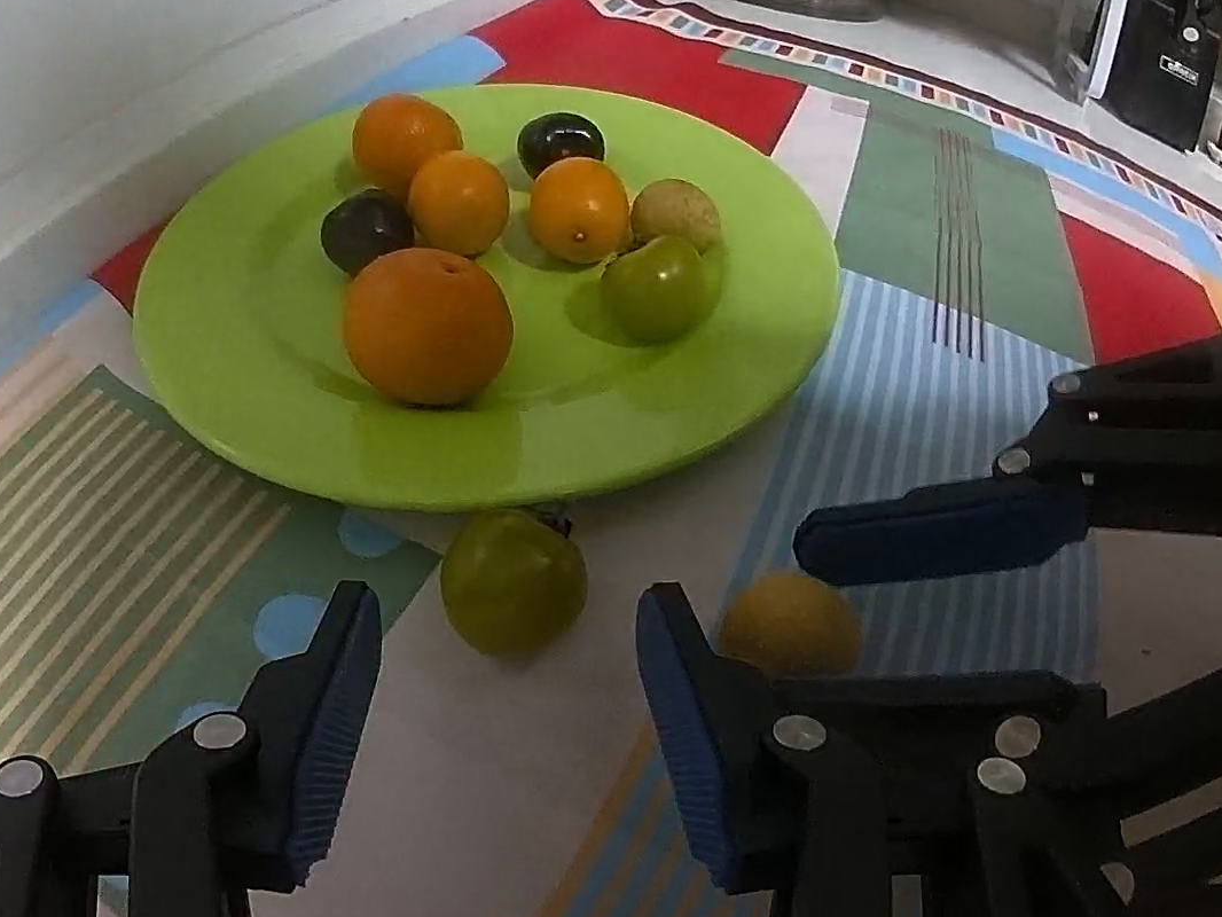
> Before grasping, the arm should get the green plate located at (239, 307) into the image centre. Should the camera yaw left or right?
Options: left | right
left
> In a horizontally flipped, selfie-style version of this photo, is the green plate located at (239, 307) on the left or right?
Options: right | left
right
